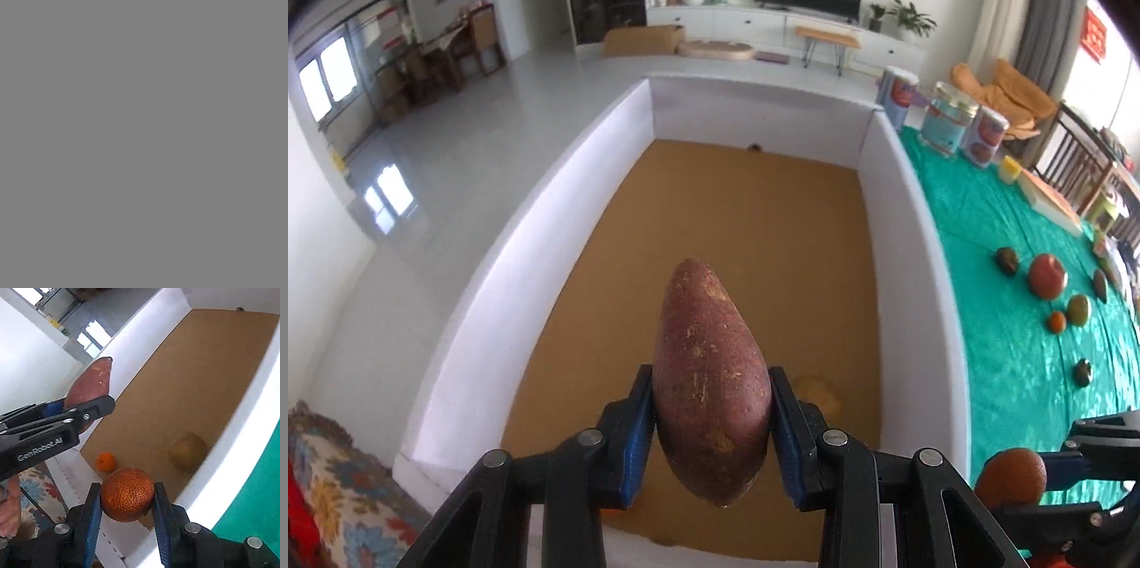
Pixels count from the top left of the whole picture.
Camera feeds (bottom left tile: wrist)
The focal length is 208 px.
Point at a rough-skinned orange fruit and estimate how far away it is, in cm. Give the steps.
Location: (127, 494)
Edge pixels: (127, 467), (127, 522)
Size in the image = 522 - 467 = 55 px
Real size: about 3.2 cm
Depth = focal length * real size / size in the image = 208 * 3.2 / 55 = 12.1 cm
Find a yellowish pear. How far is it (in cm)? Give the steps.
Location: (189, 451)
Edge pixels: (176, 468), (200, 436)
Size in the image = sqrt((200 - 176)^2 + (468 - 436)^2) = 40 px
Real size: about 4.7 cm
Depth = focal length * real size / size in the image = 208 * 4.7 / 40 = 24.4 cm
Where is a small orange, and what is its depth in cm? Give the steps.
Location: (106, 462)
Edge pixels: (95, 463), (117, 463)
Size in the image = 117 - 95 = 22 px
Real size: about 3.6 cm
Depth = focal length * real size / size in the image = 208 * 3.6 / 22 = 34.0 cm
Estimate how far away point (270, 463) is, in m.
0.19
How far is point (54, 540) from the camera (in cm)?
7.0
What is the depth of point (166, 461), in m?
0.27
